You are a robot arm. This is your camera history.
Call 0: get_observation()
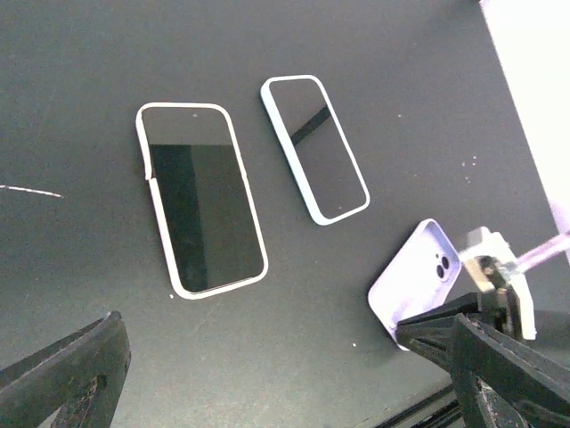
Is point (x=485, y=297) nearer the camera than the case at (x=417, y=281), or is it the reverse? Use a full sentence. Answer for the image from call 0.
In the depth comparison of point (x=485, y=297) and the case at (x=417, y=281), the closer one is point (x=485, y=297).
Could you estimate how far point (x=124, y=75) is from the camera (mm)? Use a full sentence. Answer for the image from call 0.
Along the camera's viewing axis, point (x=124, y=75) is 270mm out.
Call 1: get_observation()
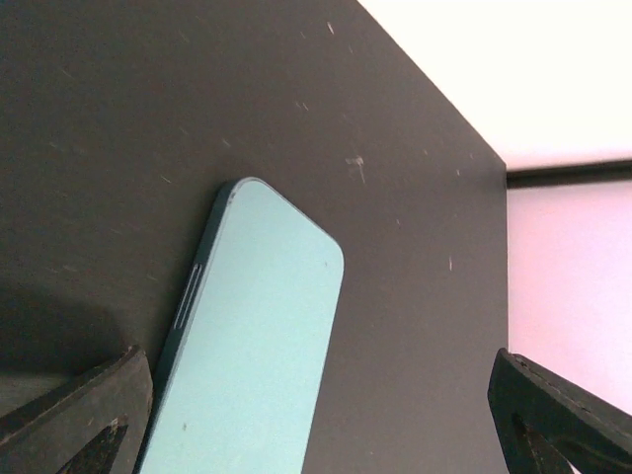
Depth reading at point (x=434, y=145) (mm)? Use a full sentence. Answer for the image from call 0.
Point (x=434, y=145) lies at roughly 480mm from the camera.
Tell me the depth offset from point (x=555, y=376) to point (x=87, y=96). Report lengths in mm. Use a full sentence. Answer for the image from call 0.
The difference in camera distance, point (x=87, y=96) minus point (x=555, y=376), is 189mm.
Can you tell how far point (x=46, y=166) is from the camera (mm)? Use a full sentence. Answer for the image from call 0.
Point (x=46, y=166) has a depth from the camera of 226mm.
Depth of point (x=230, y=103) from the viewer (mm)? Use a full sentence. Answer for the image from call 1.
The depth at point (x=230, y=103) is 123mm.
